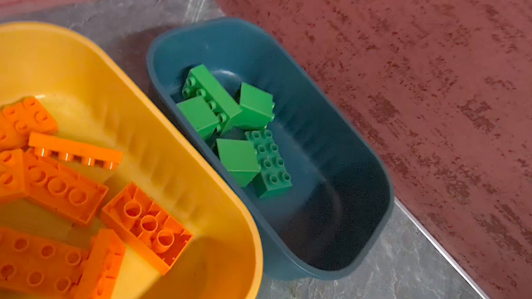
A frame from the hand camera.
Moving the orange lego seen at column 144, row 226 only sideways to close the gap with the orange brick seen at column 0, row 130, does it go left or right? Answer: left
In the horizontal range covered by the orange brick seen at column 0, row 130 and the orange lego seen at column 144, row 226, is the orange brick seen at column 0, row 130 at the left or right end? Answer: left
